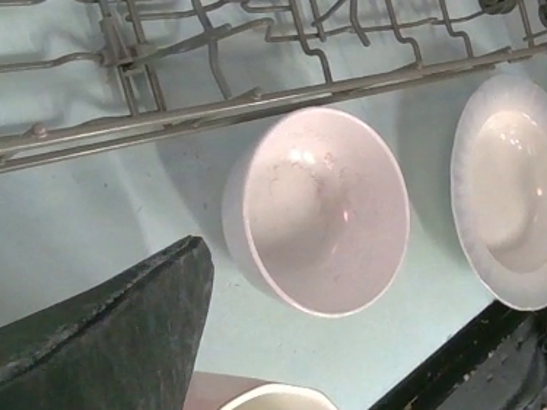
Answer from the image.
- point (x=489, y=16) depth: 50.7 centimetres
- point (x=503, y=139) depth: 47.9 centimetres
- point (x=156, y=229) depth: 33.2 centimetres
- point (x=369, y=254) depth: 36.1 centimetres
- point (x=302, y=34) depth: 38.4 centimetres
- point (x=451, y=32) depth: 46.3 centimetres
